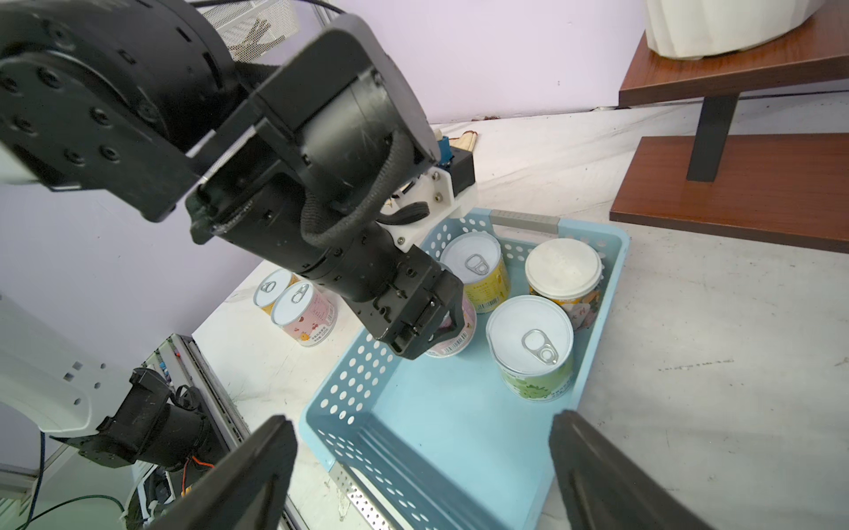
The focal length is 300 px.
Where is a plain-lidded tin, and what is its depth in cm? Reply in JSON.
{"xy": [529, 328], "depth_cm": 27.4}
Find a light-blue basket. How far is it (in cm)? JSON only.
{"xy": [426, 422], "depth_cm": 31.8}
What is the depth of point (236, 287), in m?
0.73
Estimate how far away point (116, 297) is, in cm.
57.1
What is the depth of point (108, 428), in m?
0.33
